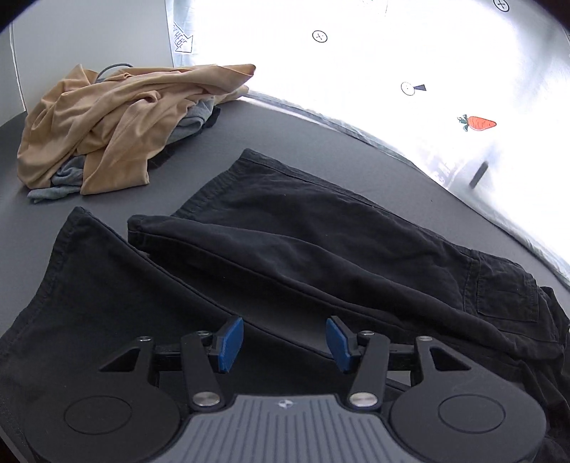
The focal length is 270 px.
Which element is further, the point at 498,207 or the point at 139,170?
the point at 498,207

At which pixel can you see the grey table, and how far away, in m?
[321, 150], 0.446 m

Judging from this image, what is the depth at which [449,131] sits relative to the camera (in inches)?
15.07

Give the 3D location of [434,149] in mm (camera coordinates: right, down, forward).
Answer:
(290, -211, 423)

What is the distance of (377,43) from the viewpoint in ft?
1.108

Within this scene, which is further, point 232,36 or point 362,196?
point 232,36

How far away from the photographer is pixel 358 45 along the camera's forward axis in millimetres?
357

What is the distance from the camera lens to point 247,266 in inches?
8.67

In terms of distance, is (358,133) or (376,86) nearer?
(376,86)

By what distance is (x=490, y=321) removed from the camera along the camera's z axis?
25.1 centimetres

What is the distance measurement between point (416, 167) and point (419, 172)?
0.013 m

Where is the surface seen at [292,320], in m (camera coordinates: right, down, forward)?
(0.008, 0.059, 0.248)

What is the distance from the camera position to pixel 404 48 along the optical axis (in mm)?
317

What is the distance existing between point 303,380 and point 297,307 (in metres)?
0.068

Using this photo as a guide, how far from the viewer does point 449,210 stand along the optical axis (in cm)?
40.9

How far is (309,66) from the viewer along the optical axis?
436 mm

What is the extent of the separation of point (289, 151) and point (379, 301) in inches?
11.75

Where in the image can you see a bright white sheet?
(392, 71)

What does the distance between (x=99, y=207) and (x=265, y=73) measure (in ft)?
1.479
